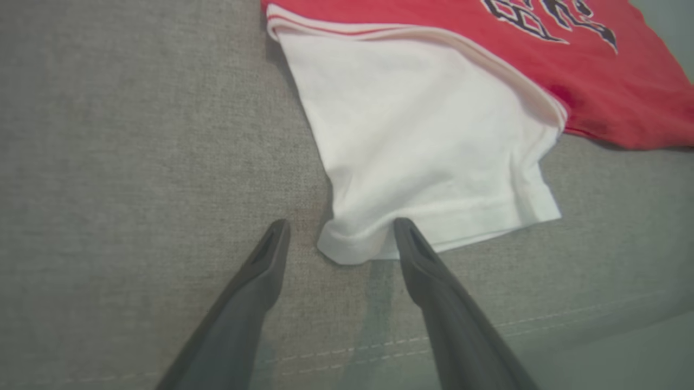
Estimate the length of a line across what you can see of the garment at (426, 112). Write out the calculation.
Physical size ≈ 10.5 cm
Opposite edges: (407, 26), (457, 246)
Size in pixels = √((457 - 407)² + (246 - 26)²) = 226 px
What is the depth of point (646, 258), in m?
0.172
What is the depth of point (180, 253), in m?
0.091
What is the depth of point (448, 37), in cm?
12.5
